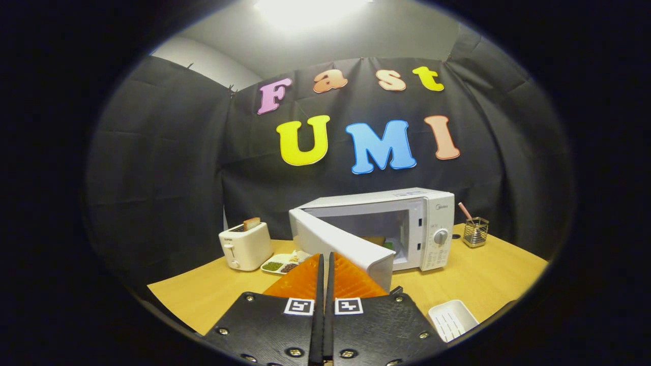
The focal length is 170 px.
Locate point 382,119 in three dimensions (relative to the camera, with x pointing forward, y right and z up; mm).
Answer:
(757, 273, 413)

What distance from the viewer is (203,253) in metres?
0.71

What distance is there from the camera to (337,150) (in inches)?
31.96

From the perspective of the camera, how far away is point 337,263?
12.3 cm

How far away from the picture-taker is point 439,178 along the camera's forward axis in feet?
2.24

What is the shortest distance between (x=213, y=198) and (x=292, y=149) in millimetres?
614

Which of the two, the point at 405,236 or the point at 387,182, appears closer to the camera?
the point at 405,236

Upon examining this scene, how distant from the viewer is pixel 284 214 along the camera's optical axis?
34.36 inches

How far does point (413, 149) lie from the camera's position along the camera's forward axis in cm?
72.0

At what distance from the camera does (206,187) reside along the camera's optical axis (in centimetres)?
82.0

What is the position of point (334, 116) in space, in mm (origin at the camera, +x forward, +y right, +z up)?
(821, 26, 452)

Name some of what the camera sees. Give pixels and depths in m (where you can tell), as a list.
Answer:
- wire holder [475, 231]
- white microwave [407, 223]: 0.388 m
- white toaster [245, 245]: 0.471 m
- wooden table [483, 279]
- white tray [452, 319]
- divided plate [281, 264]: 0.500 m

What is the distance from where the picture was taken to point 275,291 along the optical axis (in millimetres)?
79

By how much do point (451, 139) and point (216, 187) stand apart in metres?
1.42

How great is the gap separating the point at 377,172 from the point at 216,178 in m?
0.97

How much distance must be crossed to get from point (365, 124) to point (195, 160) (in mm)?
1004

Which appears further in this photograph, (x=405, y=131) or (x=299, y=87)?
(x=299, y=87)

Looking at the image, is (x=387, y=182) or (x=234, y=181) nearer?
(x=387, y=182)
